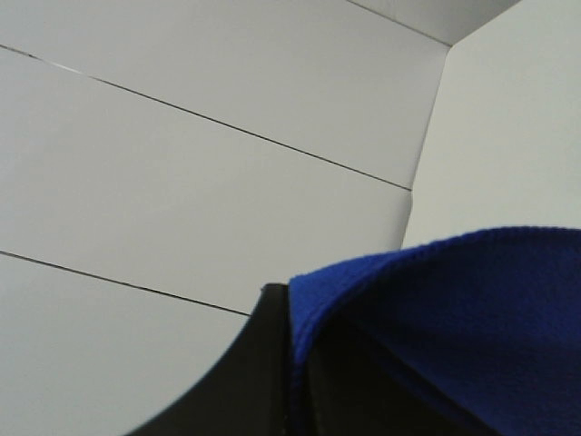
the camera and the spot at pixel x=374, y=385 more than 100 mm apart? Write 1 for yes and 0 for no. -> 0
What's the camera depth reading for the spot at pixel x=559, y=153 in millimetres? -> 586 mm
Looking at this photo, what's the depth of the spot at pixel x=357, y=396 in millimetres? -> 69 mm
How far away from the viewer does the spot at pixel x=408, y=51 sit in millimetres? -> 978 mm
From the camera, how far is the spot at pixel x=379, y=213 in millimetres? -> 951 mm
